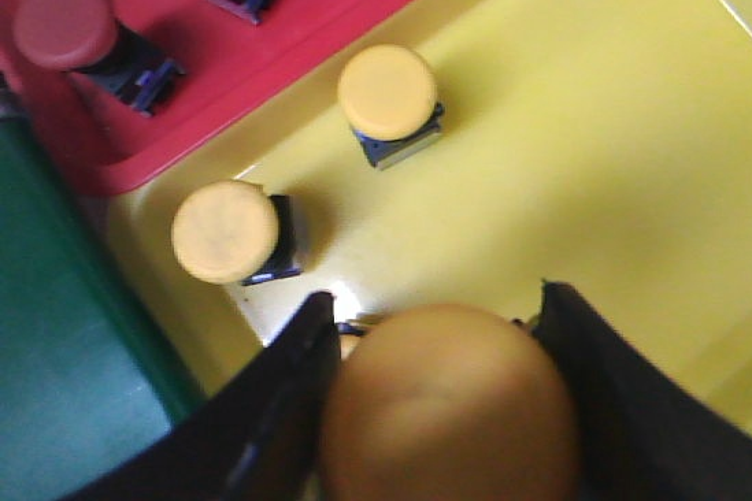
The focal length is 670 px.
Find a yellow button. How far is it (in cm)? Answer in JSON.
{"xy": [388, 91], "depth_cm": 25.8}
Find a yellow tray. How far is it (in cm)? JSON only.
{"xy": [659, 141], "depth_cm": 32.7}
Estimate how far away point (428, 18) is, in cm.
32.8
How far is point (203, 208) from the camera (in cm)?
24.7
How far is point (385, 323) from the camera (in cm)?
10.3
